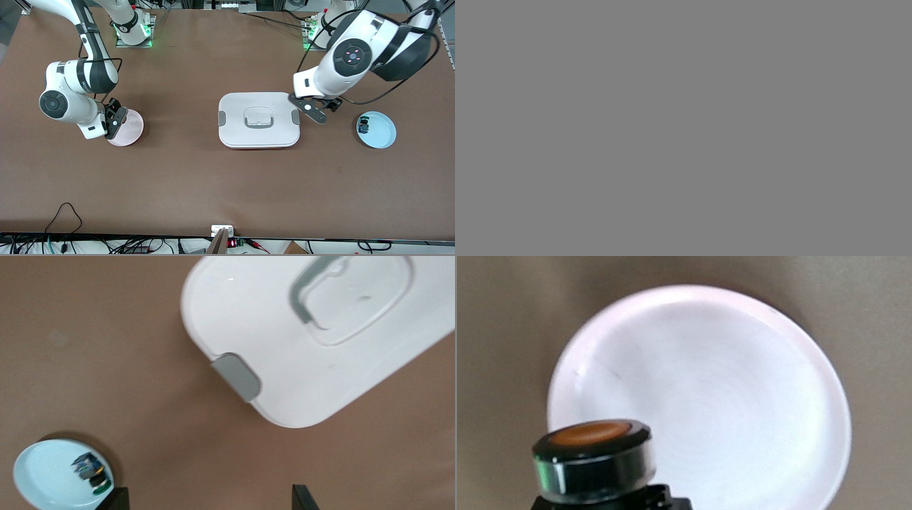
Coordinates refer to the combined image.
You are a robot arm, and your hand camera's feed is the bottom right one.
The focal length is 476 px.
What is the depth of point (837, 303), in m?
0.267
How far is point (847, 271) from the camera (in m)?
0.261
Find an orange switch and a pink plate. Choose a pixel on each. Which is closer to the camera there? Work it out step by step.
Orange switch: at (594, 469), depth: about 12.8 cm
Pink plate: at (743, 427), depth: about 29.5 cm
Depths: 12.8 < 29.5
Closer to the camera: orange switch
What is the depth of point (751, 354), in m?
0.278
